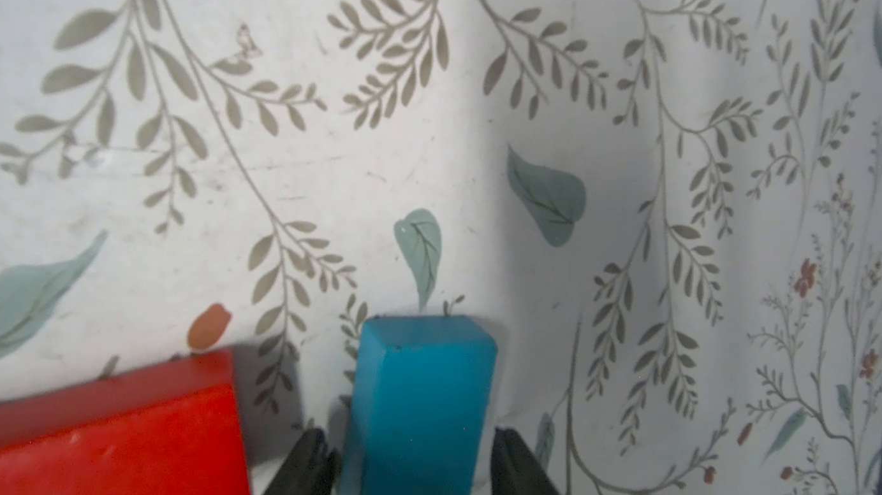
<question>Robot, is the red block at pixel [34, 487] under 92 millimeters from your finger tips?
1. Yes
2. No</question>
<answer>1. Yes</answer>
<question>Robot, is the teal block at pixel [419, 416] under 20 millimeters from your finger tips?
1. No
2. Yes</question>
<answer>2. Yes</answer>
